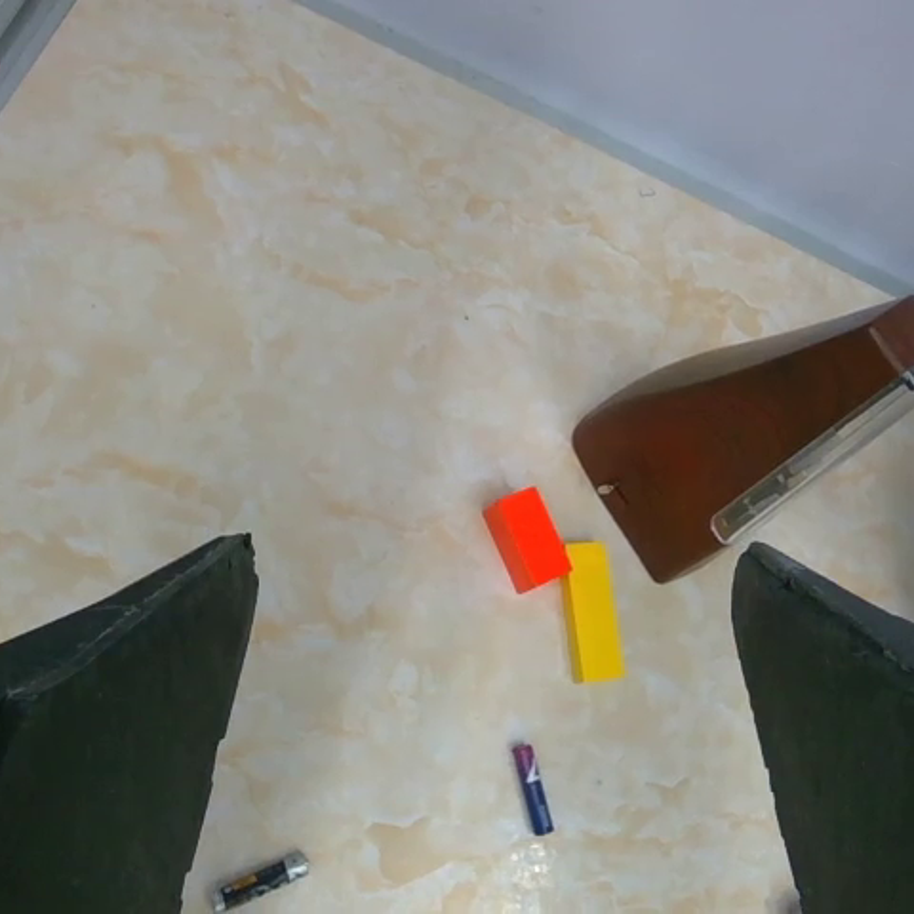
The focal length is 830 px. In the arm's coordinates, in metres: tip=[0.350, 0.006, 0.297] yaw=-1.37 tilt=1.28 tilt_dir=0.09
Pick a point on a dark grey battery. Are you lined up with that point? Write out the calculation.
Dark grey battery: pixel (290, 867)
Where the gripper would land if lowered straight down: (288, 705)
Error right in the image ≈ 0.006 m
Error up in the image ≈ -0.070 m
Image right, in the arm's axes = (cos(yaw), sin(yaw)) = (cos(-1.37), sin(-1.37)) = (0.199, -0.980)
Image up, in the arm's axes = (-sin(yaw), cos(yaw)) = (0.980, 0.199)
Move = error right · image right + error up · image up = 0.006 · (0.199, -0.980) + (-0.070) · (0.980, 0.199) = (-0.067, -0.020) m
Target = tip + move = (0.350, 0.006) + (-0.067, -0.020) = (0.283, -0.014) m
Distance to move = √((-0.067)² + (-0.020)²) = 0.070 m
Lined up (within 0.02 m)? 0.070 ≥ 0.02, so no
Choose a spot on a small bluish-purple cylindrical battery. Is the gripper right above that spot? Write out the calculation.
Small bluish-purple cylindrical battery: pixel (520, 751)
Where the gripper would land if lowered straight down: (288, 705)
Error right in the image ≈ 0.117 m
Error up in the image ≈ -0.019 m
Image right, in the arm's axes = (cos(yaw), sin(yaw)) = (cos(-1.37), sin(-1.37)) = (0.199, -0.980)
Image up, in the arm's axes = (-sin(yaw), cos(yaw)) = (0.980, 0.199)
Move = error right · image right + error up · image up = 0.117 · (0.199, -0.980) + (-0.019) · (0.980, 0.199) = (0.005, -0.118) m
Target = tip + move = (0.350, 0.006) + (0.005, -0.118) = (0.355, -0.112) m
Distance to move = √(0.005² + (-0.118)²) = 0.118 m
Lined up (within 0.02 m)? 0.118 ≥ 0.02, so no
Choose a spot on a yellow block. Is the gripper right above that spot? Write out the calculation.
Yellow block: pixel (587, 585)
Where the gripper would land if lowered straight down: (288, 705)
Error right in the image ≈ 0.153 m
Error up in the image ≈ 0.068 m
Image right, in the arm's axes = (cos(yaw), sin(yaw)) = (cos(-1.37), sin(-1.37)) = (0.199, -0.980)
Image up, in the arm's axes = (-sin(yaw), cos(yaw)) = (0.980, 0.199)
Move = error right · image right + error up · image up = 0.153 · (0.199, -0.980) + 0.068 · (0.980, 0.199) = (0.097, -0.136) m
Target = tip + move = (0.350, 0.006) + (0.097, -0.136) = (0.447, -0.130) m
Distance to move = √(0.097² + (-0.136)²) = 0.167 m
Lined up (within 0.02 m)? 0.167 ≥ 0.02, so no
